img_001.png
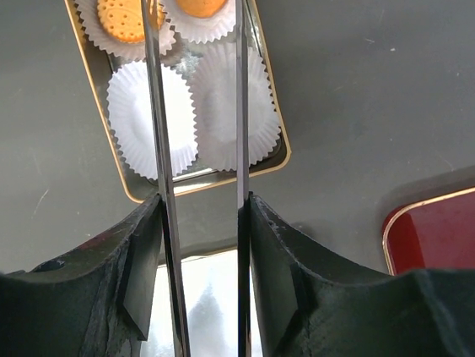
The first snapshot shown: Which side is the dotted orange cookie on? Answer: Left.
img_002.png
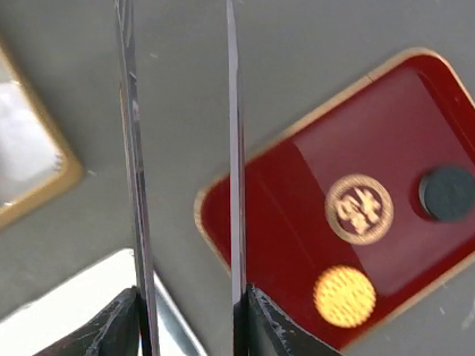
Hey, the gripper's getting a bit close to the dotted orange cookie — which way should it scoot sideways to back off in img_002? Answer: Left.
